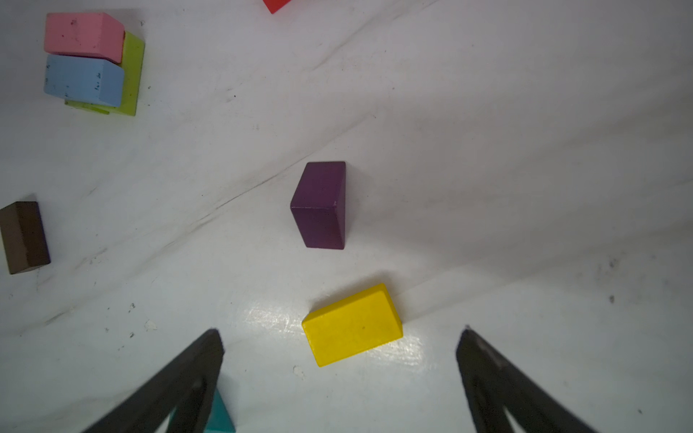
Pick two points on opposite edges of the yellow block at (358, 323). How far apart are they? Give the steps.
True size ≈ 6.2 cm
Opposite edges: (309, 344), (395, 308)
Apparent size = √((395 - 309)² + (344 - 308)²) = 93 px
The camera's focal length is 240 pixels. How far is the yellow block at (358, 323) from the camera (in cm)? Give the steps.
Depth = focal length × true size / apparent size = 240 × 6.2 / 93 = 16.0 cm
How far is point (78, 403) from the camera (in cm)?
23.2
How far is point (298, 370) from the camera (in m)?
0.18
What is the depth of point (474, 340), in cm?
8.5
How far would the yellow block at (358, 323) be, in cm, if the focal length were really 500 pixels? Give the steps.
Depth = focal length × true size / apparent size = 500 × 6.2 / 93 = 33.3 cm
